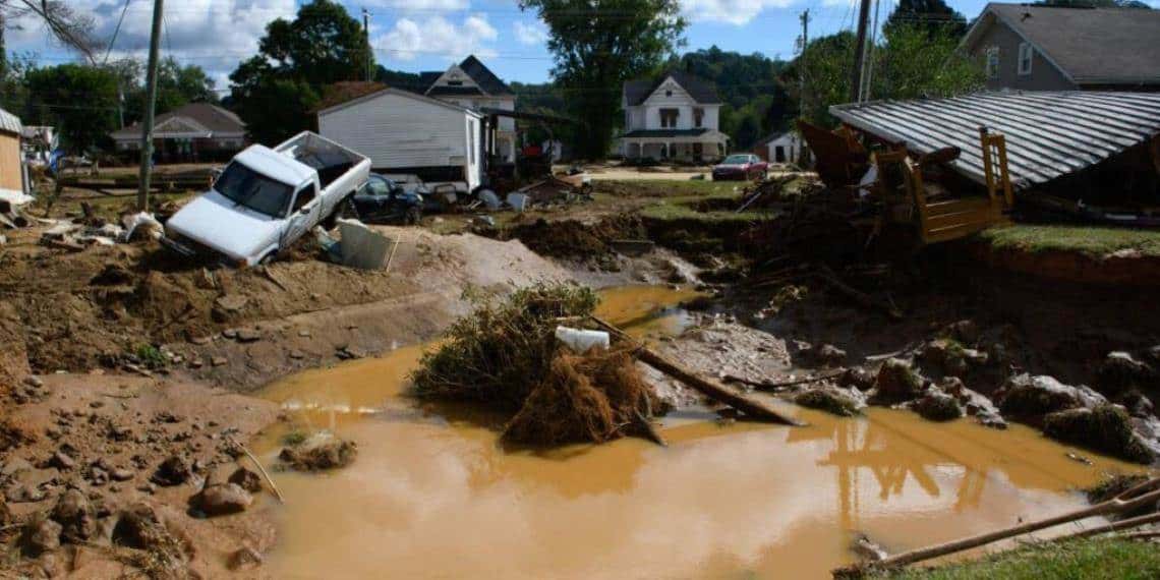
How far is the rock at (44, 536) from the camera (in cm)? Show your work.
Opposite edges: (23, 536), (60, 536)
True span ≈ 27.6 cm
Apparent span = 60 - 23 = 37 px
Focal length ≈ 890 px
Depth = focal length * true span / apparent span = 890 * 27.6 / 37 = 663.9 cm
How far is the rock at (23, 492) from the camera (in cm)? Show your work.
Opposite edges: (0, 493), (46, 493)
True span ≈ 40.3 cm
Apparent span = 46 - 0 = 46 px
Depth = focal length * true span / apparent span = 890 * 40.3 / 46 = 779.7 cm
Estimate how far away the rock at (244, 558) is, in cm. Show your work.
Opposite edges: (226, 562), (261, 556)
True span ≈ 29.1 cm
Apparent span = sqrt((261 - 226)^2 + (562 - 556)^2) = 36 px
Depth = focal length * true span / apparent span = 890 * 29.1 / 36 = 719.4 cm
